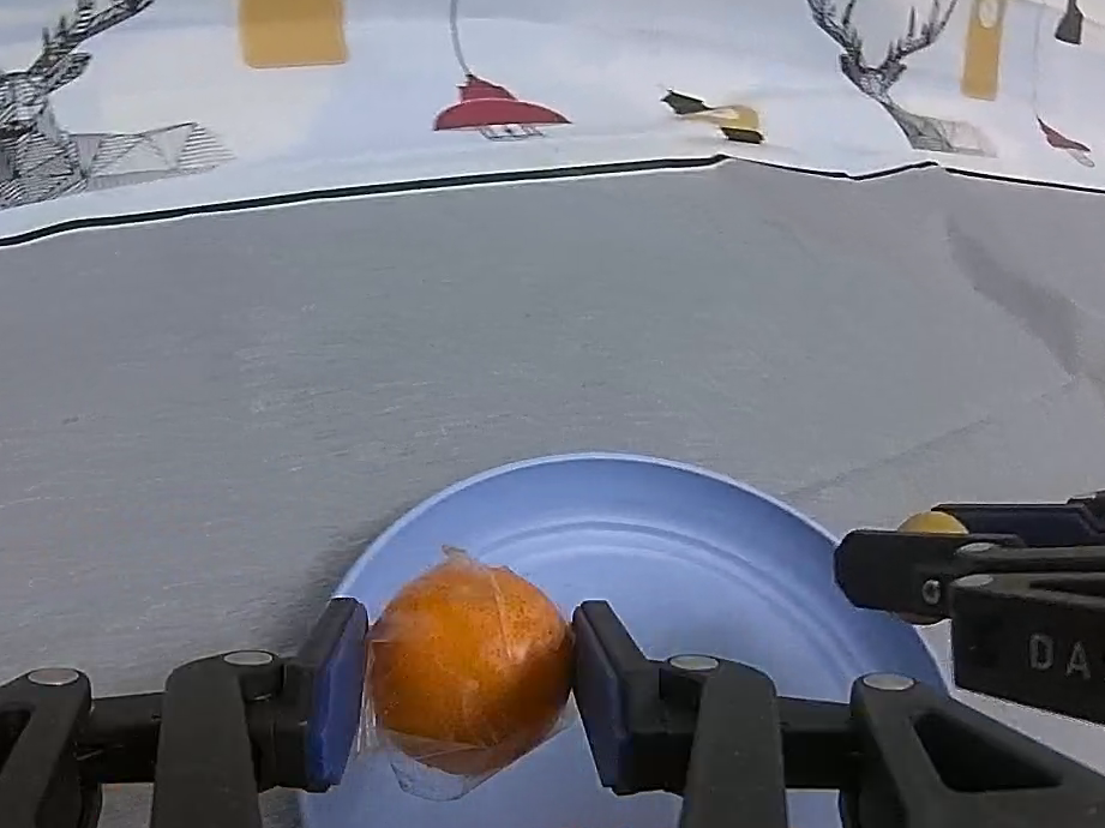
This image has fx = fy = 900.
[request] The larger orange fruit at 469,655: which way does the blue bowl at 702,564 have to move to get there, right or left?
[reply] left
[request] Tell me: is the blue bowl at 702,564 closer to or farther from the camera than the larger orange fruit at 469,655?
[reply] farther
[request] At a 8 cm opening, is the larger orange fruit at 469,655 too wide for the gripper fingers?
[reply] no
